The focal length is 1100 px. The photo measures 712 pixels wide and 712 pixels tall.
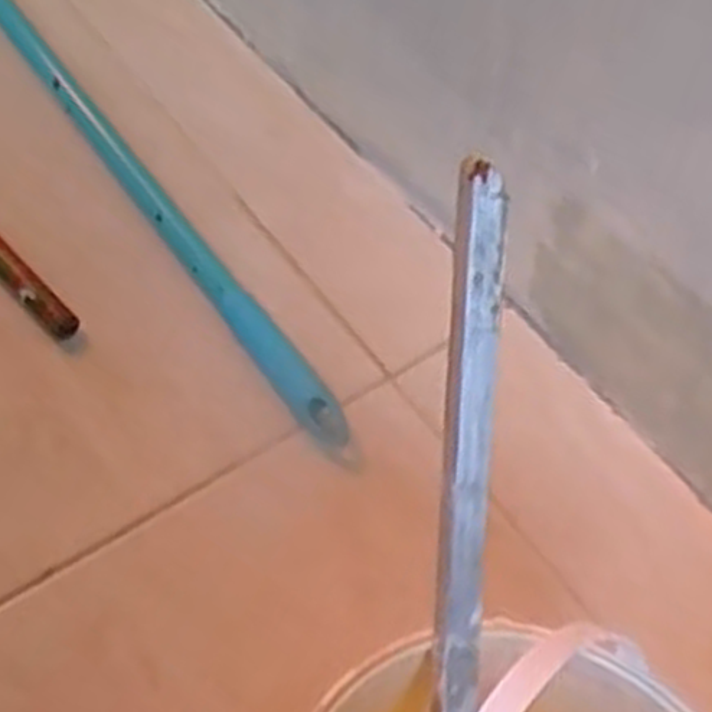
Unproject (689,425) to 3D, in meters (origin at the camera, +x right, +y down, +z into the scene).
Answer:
(0.197, 0.041, 0.679)

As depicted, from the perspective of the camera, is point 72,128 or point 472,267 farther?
point 72,128

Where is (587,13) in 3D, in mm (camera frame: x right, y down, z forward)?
(119, -178, 579)

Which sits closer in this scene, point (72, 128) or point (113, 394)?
point (113, 394)

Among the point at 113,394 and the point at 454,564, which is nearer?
the point at 454,564

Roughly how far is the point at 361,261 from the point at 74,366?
0.707ft

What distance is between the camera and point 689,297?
2.063 feet

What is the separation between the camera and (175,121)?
834mm

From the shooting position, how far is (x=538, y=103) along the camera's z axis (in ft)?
2.129

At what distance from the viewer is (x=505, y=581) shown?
26.02 inches

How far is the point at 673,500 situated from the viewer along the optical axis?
707 millimetres

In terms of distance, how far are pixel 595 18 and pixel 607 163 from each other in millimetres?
85

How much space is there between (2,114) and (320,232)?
10.24 inches

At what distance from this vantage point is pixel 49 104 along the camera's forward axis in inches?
32.41

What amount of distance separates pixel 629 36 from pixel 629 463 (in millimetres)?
282

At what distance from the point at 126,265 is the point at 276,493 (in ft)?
0.654

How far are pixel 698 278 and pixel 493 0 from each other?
0.197 metres

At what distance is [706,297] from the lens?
2.021ft

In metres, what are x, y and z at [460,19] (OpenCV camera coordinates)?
(0.064, -0.208, 0.680)

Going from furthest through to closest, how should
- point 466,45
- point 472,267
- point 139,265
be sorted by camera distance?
point 139,265 → point 466,45 → point 472,267

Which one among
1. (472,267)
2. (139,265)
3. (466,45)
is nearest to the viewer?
(472,267)

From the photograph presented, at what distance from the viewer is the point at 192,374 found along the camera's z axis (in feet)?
2.406

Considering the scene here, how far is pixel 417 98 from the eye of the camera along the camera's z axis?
0.761 metres
